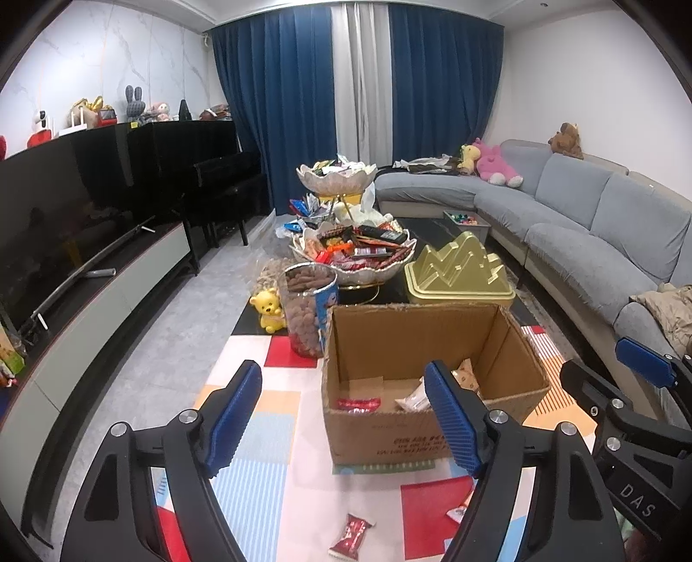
[request] Camera-to-point at column 159, row 253 range? Measure in mm.
[reply] 1216
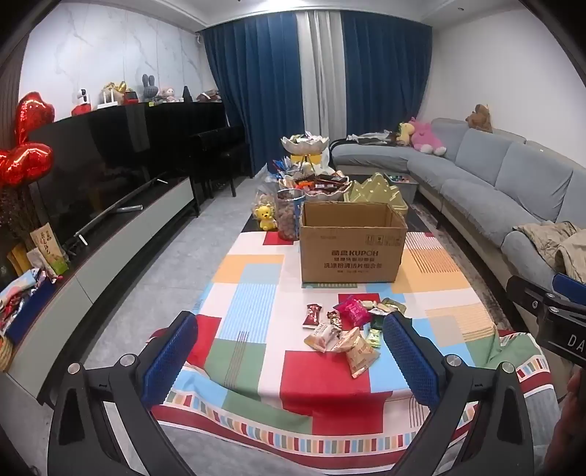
[request] Camera-to-point at column 213, row 433 range? Measure in mm.
[reply] 205
